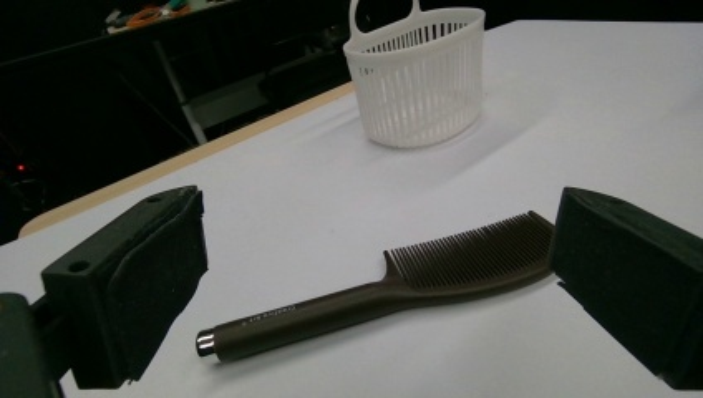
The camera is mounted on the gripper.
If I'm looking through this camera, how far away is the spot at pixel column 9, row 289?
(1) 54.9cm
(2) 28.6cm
(2) 28.6cm
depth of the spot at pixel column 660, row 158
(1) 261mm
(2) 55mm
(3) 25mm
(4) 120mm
(1) 261mm
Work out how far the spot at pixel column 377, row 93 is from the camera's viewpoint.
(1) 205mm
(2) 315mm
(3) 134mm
(2) 315mm
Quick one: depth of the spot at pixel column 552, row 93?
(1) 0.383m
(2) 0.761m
(1) 0.383m
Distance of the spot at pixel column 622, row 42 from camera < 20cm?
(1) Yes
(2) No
(2) No
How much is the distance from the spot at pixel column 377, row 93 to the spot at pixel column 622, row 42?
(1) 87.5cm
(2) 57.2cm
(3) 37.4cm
(3) 37.4cm
